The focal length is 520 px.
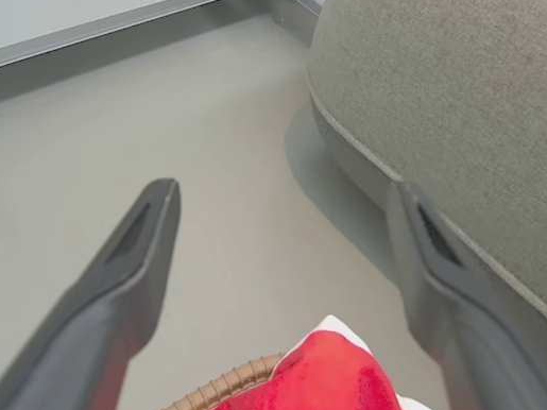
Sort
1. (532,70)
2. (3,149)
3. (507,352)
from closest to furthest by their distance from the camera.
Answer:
(507,352) → (532,70) → (3,149)

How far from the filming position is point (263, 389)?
0.23 metres

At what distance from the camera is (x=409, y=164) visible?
0.39m

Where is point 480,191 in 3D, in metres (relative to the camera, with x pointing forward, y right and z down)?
(0.350, 0.142, -0.010)

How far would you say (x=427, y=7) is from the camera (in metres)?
0.32

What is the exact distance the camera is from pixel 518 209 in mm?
333

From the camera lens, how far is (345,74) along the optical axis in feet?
1.32

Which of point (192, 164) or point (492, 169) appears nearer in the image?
point (492, 169)

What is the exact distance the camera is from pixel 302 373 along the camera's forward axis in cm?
22.5

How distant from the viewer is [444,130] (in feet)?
1.15

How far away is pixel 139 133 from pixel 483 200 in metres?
0.35

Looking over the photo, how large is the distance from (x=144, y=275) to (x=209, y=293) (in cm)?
37.1

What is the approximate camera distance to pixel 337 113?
429mm

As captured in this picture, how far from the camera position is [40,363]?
0.07 meters

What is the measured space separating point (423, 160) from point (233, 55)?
0.35m

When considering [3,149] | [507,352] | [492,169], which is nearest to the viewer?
[507,352]

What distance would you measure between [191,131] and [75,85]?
144mm

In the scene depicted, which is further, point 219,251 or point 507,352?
point 219,251

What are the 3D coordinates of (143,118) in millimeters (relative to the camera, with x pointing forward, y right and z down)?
(554, -140, -95)

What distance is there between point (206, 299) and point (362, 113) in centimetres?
20.2

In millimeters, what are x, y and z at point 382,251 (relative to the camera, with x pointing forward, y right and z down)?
(503, 107, 44)

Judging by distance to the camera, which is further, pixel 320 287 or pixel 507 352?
pixel 320 287

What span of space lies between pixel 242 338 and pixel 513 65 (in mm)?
285
